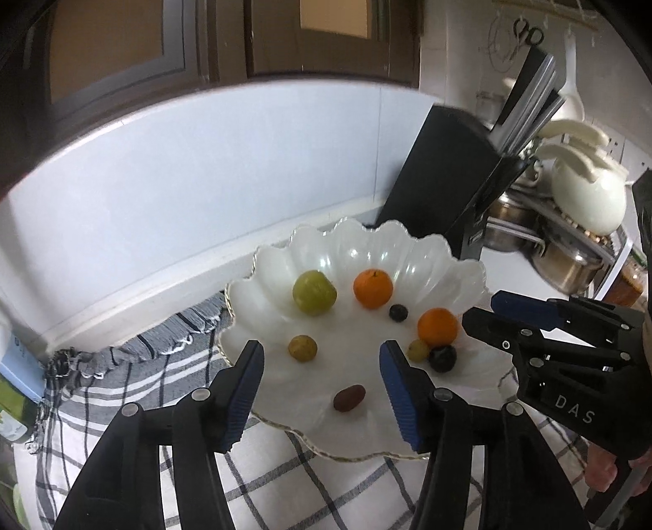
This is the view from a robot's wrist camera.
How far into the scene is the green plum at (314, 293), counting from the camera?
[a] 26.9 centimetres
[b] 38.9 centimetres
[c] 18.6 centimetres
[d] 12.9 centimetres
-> [a] 26.9 centimetres
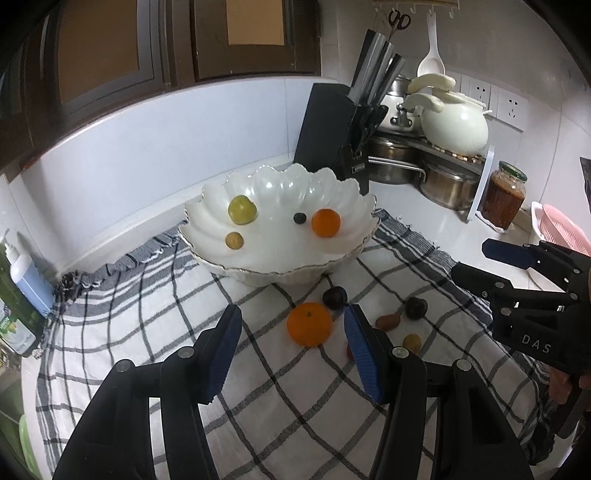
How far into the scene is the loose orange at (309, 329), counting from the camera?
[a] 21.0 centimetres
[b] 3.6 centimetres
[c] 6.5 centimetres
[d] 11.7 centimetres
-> [a] 21.0 centimetres
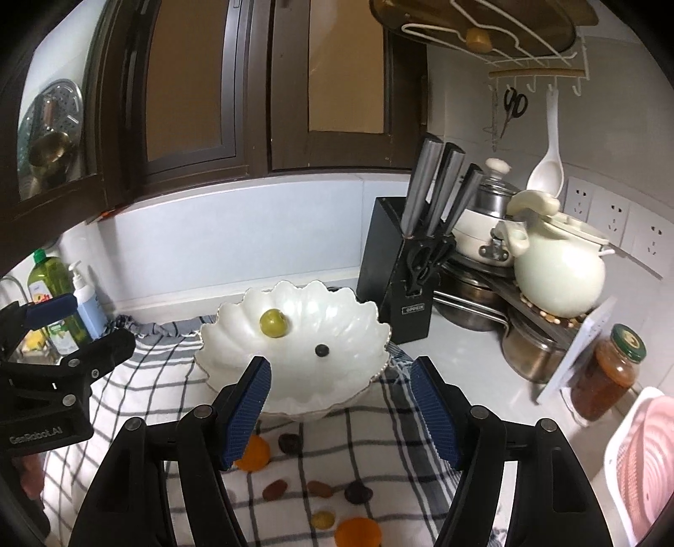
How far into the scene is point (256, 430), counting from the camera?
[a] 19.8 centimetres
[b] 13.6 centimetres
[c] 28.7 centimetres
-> [c] 28.7 centimetres
